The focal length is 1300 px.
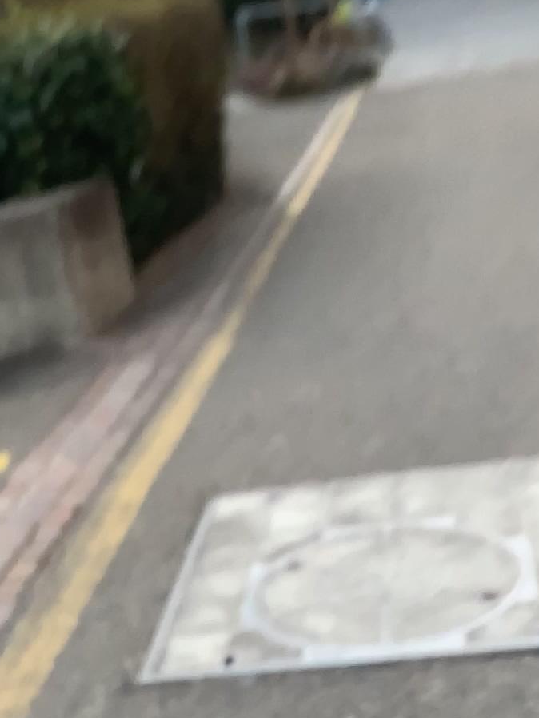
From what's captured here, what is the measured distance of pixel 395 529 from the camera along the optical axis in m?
3.33

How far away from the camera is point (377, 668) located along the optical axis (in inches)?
106

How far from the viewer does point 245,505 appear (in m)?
3.66

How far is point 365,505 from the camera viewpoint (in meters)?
3.52

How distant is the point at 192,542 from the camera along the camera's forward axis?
11.4 feet
